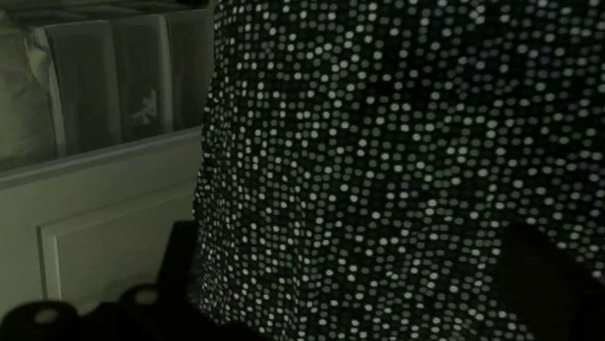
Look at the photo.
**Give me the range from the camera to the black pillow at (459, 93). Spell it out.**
Thirty-five centimetres.

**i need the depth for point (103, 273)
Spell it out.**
One hundred thirty-seven centimetres.

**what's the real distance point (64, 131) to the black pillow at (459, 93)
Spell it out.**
One hundred twenty-seven centimetres.

